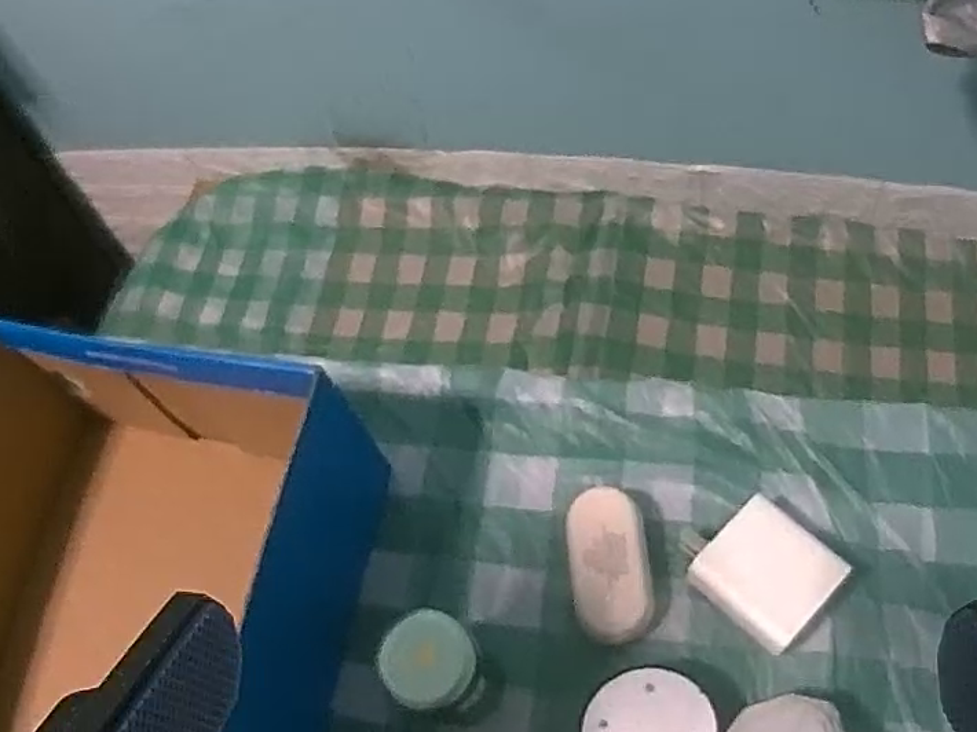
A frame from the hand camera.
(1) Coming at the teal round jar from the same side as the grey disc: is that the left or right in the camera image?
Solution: right
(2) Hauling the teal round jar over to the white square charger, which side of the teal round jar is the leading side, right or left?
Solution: right
